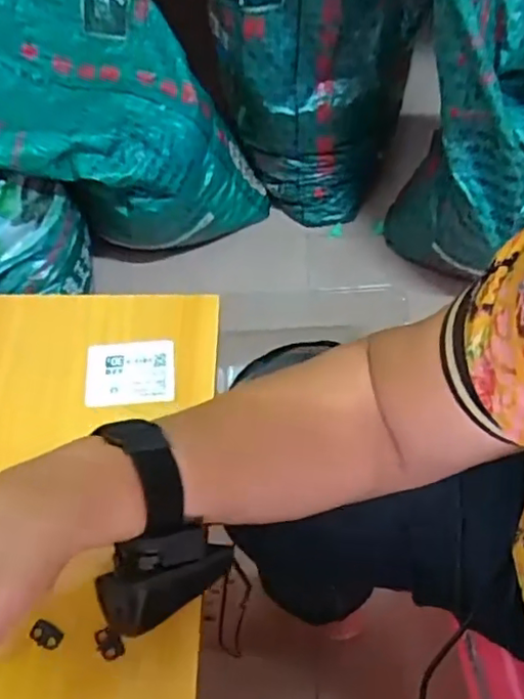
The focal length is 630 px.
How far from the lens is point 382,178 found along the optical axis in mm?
1231

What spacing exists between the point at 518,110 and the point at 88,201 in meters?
0.63

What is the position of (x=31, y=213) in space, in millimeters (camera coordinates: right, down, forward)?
(-342, -183, 978)

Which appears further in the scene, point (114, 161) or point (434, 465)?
point (114, 161)

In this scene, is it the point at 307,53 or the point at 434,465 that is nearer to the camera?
the point at 434,465

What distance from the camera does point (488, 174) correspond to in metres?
0.92

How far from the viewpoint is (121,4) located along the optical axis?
105.3cm

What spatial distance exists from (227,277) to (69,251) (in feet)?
1.04

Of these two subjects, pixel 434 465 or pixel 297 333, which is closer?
pixel 434 465

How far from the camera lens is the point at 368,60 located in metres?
1.06

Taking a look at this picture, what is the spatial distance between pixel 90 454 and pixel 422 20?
39.09 inches

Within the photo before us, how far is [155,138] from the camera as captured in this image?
38.94 inches

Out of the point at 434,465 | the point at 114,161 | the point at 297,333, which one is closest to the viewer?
the point at 434,465

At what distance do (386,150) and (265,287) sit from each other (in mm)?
319

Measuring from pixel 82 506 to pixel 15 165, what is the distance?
2.558 feet

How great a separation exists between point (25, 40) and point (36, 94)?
0.355 feet

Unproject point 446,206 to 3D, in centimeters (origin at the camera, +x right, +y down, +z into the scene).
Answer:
(27.0, -19.1, 97.0)

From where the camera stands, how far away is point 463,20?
80.9cm

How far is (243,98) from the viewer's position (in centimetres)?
109.4

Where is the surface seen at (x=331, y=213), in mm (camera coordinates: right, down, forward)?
(128, -229, 1227)

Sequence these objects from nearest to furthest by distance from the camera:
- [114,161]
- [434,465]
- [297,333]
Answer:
[434,465] → [114,161] → [297,333]

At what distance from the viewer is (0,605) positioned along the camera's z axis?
236mm

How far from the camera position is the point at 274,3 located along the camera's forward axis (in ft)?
3.20
